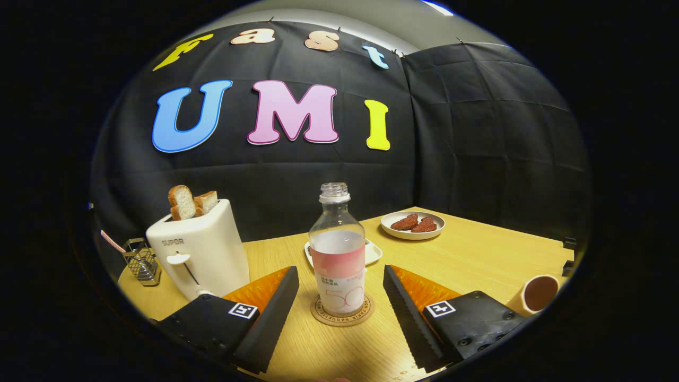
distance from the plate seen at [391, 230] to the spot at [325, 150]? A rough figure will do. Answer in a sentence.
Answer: A straight line from the plate seen at [391, 230] to the spot at [325, 150] would be 42 cm long.
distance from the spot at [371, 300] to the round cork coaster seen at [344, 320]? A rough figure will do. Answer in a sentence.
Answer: A straight line from the spot at [371, 300] to the round cork coaster seen at [344, 320] would be 6 cm long.
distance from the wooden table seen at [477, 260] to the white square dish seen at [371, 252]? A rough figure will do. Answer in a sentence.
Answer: A straight line from the wooden table seen at [477, 260] to the white square dish seen at [371, 252] would be 27 cm long.
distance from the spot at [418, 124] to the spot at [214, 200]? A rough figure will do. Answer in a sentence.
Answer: A straight line from the spot at [418, 124] to the spot at [214, 200] would be 120 cm long.
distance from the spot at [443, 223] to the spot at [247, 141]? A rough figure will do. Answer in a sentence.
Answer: A straight line from the spot at [443, 223] to the spot at [247, 141] would be 70 cm long.
